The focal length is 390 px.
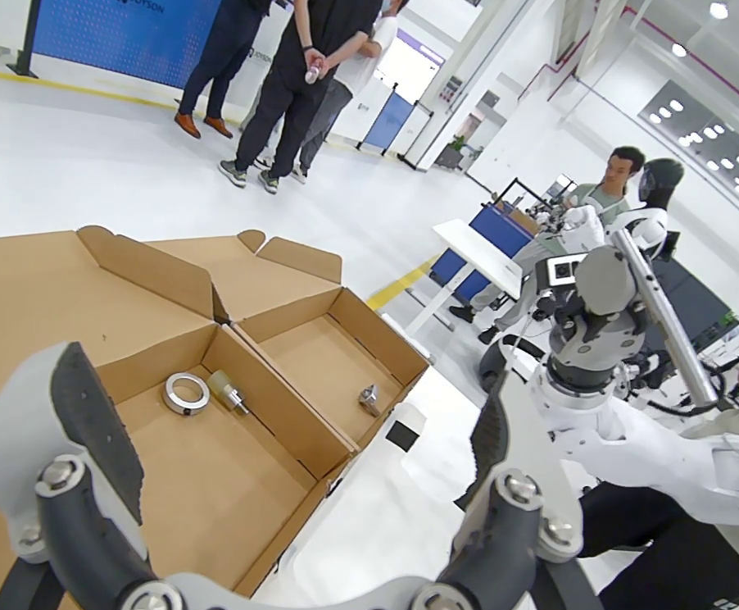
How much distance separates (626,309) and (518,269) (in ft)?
8.11

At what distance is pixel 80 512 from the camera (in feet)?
0.19

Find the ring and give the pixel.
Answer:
[185,409]

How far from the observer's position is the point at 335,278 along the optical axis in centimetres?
71.8

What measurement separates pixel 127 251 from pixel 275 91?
2.44 meters

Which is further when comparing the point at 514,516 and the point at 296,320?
the point at 296,320

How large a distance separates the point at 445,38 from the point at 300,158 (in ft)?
12.23

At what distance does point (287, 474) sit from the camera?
1.335 ft

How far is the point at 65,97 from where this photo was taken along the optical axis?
2.19 m

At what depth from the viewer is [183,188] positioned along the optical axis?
86.45 inches

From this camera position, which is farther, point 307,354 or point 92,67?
point 92,67

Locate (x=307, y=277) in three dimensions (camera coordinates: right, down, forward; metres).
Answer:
(-0.109, -0.049, 0.702)

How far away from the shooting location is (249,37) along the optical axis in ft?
9.14

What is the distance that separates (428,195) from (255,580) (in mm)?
6149

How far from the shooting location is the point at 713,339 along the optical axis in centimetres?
497.8

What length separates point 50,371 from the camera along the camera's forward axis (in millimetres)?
74

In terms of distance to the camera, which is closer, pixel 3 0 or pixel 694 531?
pixel 694 531

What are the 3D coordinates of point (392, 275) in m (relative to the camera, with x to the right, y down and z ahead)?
(0.168, -0.221, 3.190)
